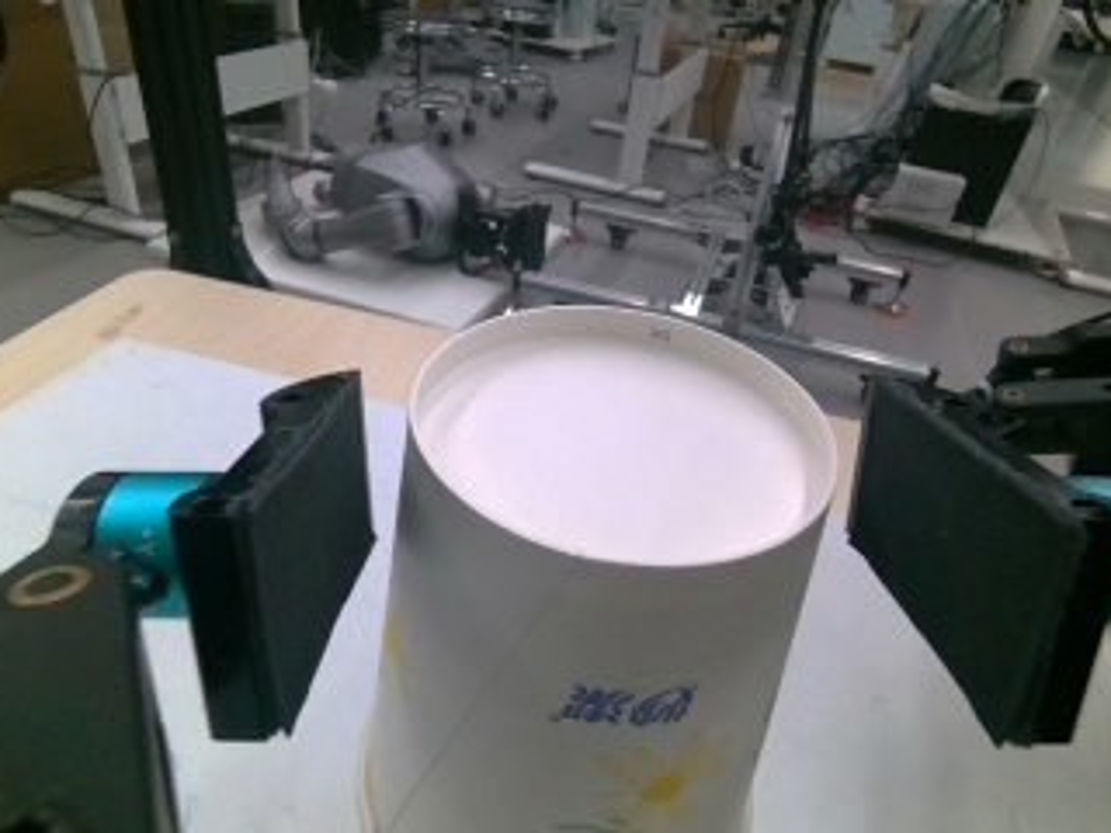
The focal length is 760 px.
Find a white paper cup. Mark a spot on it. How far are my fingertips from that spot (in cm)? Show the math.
Where the fingertips would meet: pixel (609, 465), depth ≈ 11.4 cm
White paper cup: pixel (619, 466), depth ≈ 9.5 cm
Ahead = object depth − fingertip depth = 9.5 − 11.4 = -1.9 cm
Right of the fingertips ≈ 0.0 cm
Down from the fingertips ≈ -0.1 cm
Distance = √(ahead² + right² + down²) = √((-1.9)² + 0.0² + (-0.1)²) = 1.9 cm
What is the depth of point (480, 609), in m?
0.082
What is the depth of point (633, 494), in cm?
9.1
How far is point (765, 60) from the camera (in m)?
3.007
